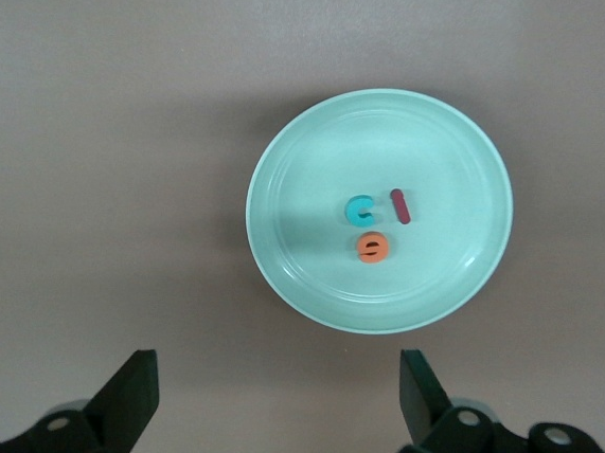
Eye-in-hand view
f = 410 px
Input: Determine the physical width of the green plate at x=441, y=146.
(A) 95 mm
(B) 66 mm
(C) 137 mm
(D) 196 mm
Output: D
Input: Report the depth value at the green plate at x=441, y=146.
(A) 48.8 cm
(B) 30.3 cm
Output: B
